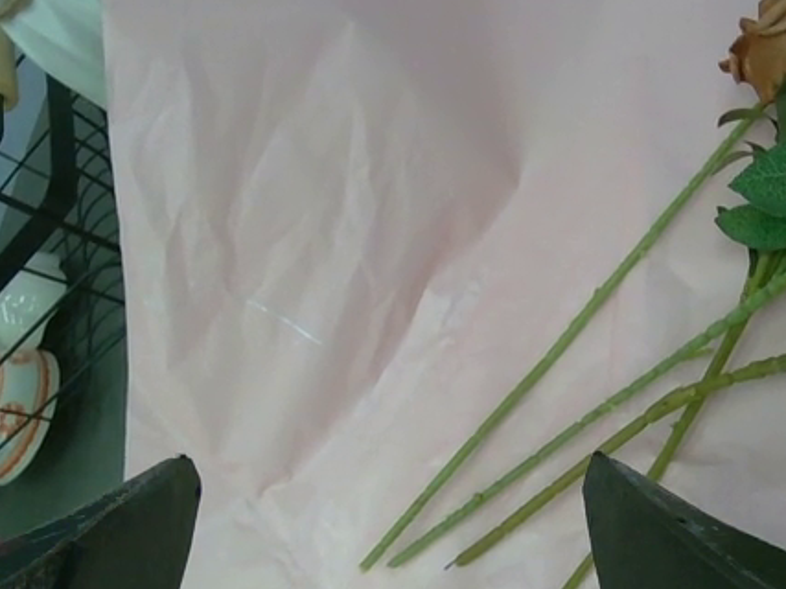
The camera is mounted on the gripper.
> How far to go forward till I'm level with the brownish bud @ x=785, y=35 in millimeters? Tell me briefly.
Approximately 192 mm.
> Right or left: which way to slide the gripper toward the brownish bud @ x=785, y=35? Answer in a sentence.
For the brownish bud @ x=785, y=35, it's right.
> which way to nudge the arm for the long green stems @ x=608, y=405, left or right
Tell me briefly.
Confirmed: right.
